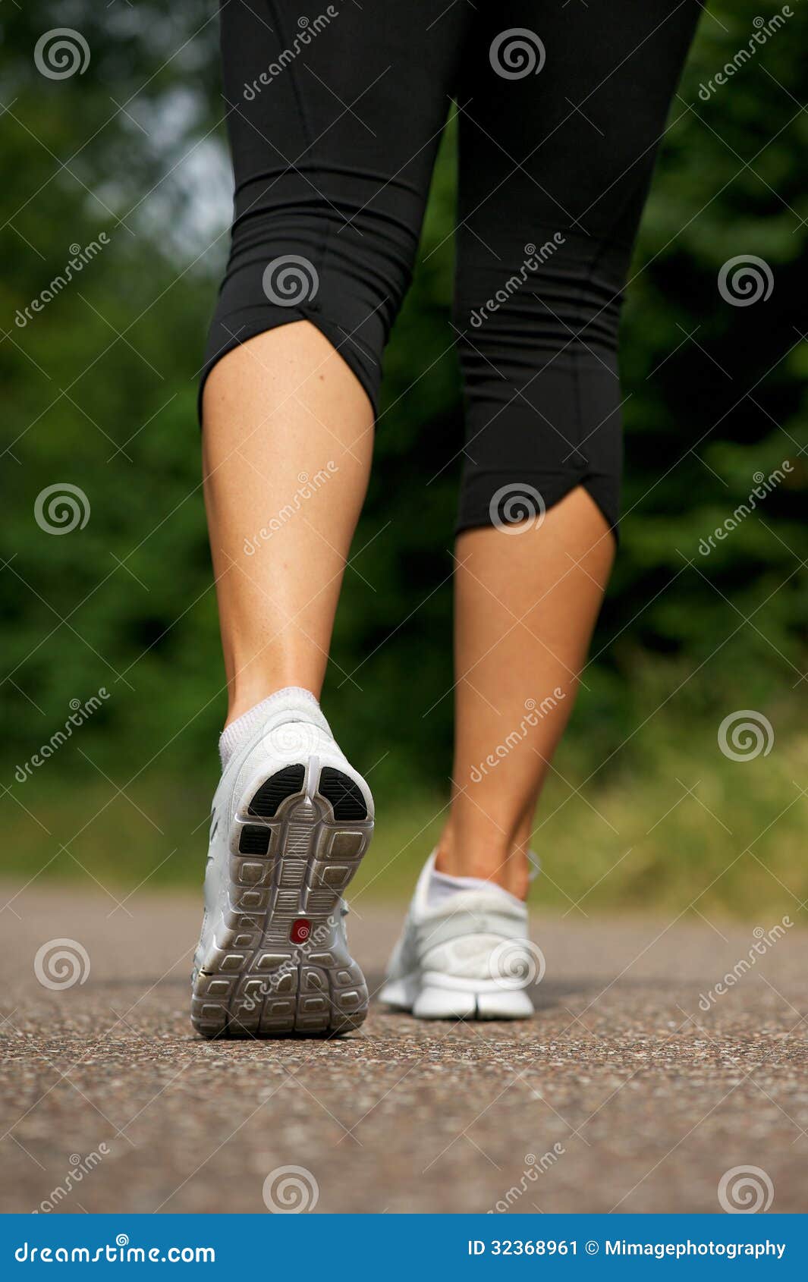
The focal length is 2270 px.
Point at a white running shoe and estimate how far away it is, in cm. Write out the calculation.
Location: (281, 884)
Endpoints: (268, 1036), (299, 700)
Size in pixels = √((299 − 268)² + (1036 − 700)²) = 337 px
True size ≈ 19.3 cm
Distance = focal length × true size / size in pixels = 2270 × 19.3 / 337 = 130.0 cm
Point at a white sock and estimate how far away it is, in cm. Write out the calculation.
Location: (256, 719)
Endpoints: (219, 748), (302, 686)
Size in pixels = √((302 − 219)² + (748 − 686)²) = 104 px
True size ≈ 6.0 cm
Distance = focal length × true size / size in pixels = 2270 × 6.0 / 104 = 131.0 cm
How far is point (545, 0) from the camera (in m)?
1.543
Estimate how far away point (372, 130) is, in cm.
143.5
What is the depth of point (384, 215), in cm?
144.3
